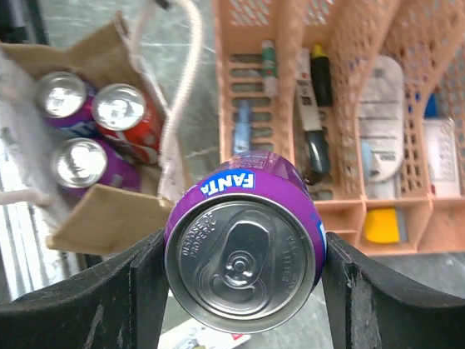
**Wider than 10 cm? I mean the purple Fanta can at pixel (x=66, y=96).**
No.

